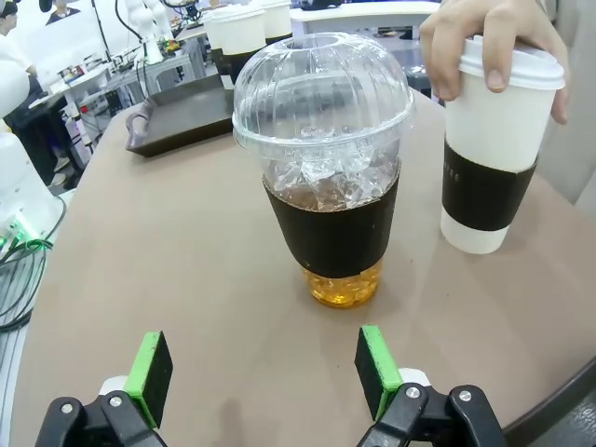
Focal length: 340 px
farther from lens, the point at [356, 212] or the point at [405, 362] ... point at [405, 362]
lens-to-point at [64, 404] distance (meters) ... 0.071
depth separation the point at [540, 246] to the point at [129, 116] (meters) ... 0.301
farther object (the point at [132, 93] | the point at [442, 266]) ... point at [132, 93]
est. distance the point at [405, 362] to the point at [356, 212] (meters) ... 0.111
